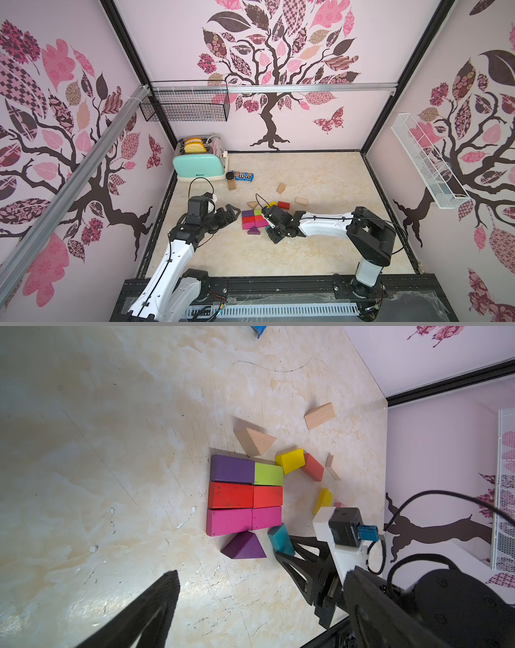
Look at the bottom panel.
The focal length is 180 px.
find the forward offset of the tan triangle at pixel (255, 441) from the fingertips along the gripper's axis 17.2 cm
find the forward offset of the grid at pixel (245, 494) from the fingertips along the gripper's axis 14.8 cm
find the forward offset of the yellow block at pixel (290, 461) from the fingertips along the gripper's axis 22.5 cm
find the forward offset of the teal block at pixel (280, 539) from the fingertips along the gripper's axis 15.5 cm
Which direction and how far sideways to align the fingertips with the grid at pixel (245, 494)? Left by 1.8 cm
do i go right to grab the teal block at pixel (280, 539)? Yes
